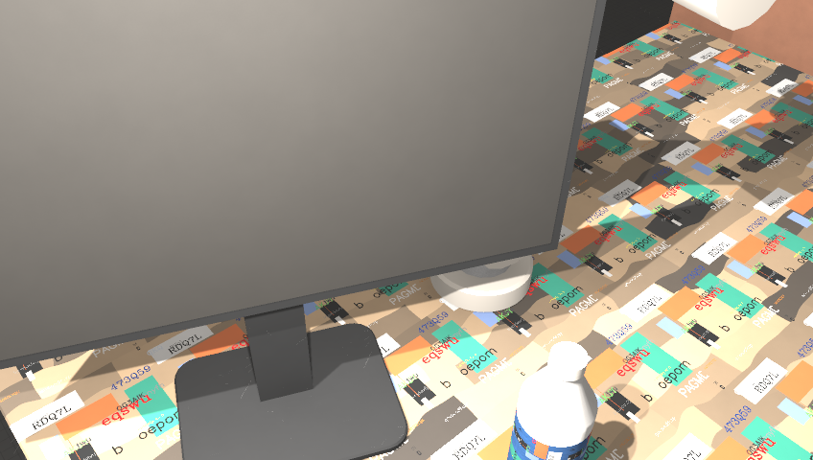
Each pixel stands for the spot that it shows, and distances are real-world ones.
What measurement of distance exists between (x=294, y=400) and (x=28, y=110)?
402 millimetres

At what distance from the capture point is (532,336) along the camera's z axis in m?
0.855

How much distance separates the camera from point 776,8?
4.313 ft

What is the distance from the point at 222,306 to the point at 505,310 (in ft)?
1.186

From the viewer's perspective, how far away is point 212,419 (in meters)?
0.755

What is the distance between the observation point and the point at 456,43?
558 mm

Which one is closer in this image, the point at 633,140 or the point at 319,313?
the point at 319,313

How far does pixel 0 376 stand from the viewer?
0.804 metres

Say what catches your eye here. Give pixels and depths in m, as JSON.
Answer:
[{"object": "bottle", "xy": [555, 409], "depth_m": 0.601}]

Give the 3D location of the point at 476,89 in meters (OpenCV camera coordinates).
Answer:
(0.055, -0.111, 0.591)

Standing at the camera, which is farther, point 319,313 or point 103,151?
point 319,313

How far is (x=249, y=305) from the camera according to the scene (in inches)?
26.18

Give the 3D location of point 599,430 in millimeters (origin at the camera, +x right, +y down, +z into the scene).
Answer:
(197, 204, 762)

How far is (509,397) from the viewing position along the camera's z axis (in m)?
0.792

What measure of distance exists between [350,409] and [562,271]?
0.332 meters

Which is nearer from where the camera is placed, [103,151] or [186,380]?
[103,151]

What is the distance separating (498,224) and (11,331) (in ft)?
1.386

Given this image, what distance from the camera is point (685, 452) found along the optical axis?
744mm
